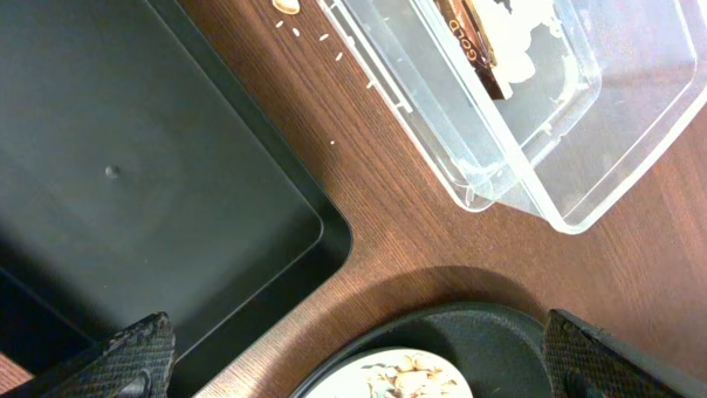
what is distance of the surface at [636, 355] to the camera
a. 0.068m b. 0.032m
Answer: a.
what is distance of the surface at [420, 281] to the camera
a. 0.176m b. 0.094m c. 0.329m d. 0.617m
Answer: c.
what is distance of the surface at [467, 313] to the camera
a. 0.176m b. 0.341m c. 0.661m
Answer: b.
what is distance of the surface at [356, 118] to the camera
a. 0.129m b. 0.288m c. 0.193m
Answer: b.
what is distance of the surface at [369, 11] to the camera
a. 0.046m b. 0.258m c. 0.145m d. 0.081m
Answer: b.
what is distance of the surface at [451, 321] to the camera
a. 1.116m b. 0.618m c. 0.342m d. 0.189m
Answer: c.
